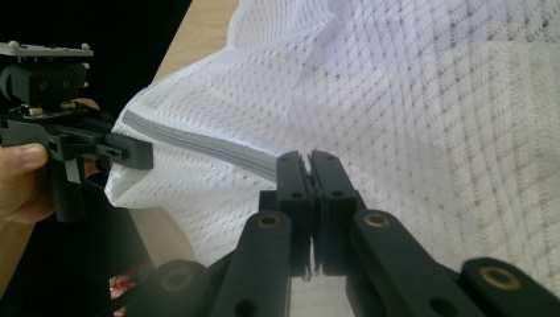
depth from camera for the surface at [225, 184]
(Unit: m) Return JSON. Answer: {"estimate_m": 0.165}
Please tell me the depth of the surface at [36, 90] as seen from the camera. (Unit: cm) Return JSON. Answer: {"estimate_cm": 20.4}
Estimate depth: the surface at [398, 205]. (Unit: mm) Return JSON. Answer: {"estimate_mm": 131}
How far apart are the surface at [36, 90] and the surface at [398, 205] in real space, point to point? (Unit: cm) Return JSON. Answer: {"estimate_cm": 25.1}
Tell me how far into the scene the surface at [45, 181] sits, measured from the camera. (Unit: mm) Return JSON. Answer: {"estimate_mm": 242}
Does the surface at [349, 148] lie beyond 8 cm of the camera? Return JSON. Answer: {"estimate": true}
